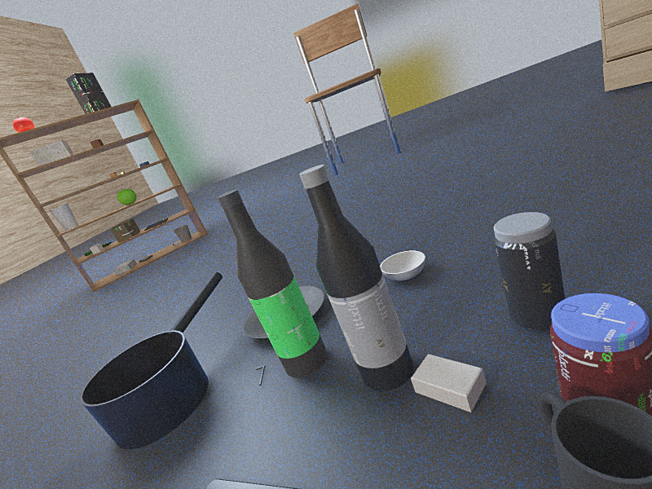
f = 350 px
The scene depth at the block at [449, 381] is 41.1 centimeters.
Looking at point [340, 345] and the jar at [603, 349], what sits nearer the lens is the jar at [603, 349].
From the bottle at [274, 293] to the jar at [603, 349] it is 37.0 centimeters.
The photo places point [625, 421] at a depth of 26.3 centimeters.
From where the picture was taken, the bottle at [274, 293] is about 50.0 centimeters away.
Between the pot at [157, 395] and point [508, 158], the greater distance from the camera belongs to point [508, 158].
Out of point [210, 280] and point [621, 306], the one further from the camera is point [210, 280].
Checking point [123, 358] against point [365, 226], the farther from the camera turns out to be point [365, 226].
